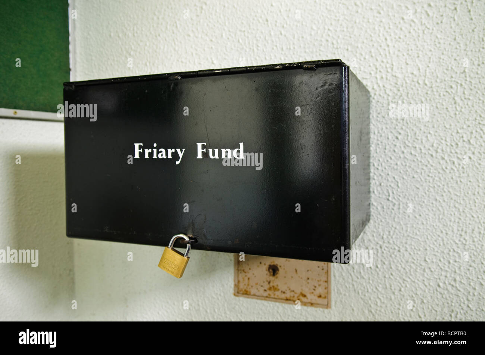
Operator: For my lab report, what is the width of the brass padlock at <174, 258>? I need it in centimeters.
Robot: It measures about 2.9 cm.
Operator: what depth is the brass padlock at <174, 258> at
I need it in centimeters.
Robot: It's roughly 49.8 cm from the lens.
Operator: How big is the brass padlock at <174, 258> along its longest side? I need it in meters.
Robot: It comes to about 0.045 m.
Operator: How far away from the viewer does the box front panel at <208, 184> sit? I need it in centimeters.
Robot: 49.7 cm or so.
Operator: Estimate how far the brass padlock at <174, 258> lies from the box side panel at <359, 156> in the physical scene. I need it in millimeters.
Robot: approx 230 mm
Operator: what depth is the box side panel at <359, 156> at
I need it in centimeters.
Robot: I'd estimate 51.6 cm.
